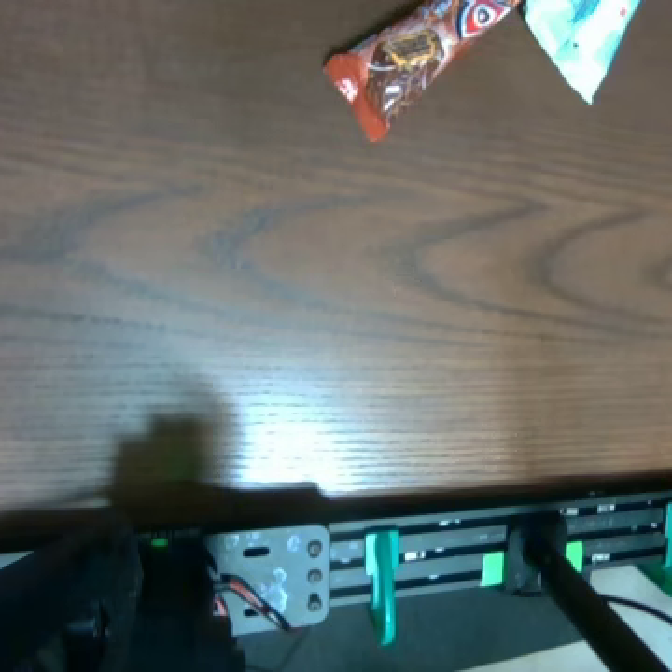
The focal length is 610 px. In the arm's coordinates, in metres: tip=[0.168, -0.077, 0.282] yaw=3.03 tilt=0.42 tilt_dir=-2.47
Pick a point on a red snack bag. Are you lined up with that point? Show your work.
Red snack bag: pixel (387, 71)
Spot straight below the gripper: (277, 316)
Offset right in the image ≈ 0.063 m
Offset up in the image ≈ 0.144 m
Image right, in the arm's axes = (cos(yaw), sin(yaw)) = (cos(3.03), sin(3.03)) = (-0.994, 0.111)
Image up, in the arm's axes = (-sin(yaw), cos(yaw)) = (-0.111, -0.994)
Move = offset right × image right + offset up × image up = 0.063 × (-0.994, 0.111) + 0.144 × (-0.111, -0.994) = (-0.079, -0.136) m
Goal = tip + move = (0.168, -0.077) + (-0.079, -0.136) = (0.089, -0.213) m
Distance to move = √((-0.079)² + (-0.136)²) = 0.157 m
Lined up (within 0.02 m)? 0.157 ≥ 0.02, so no
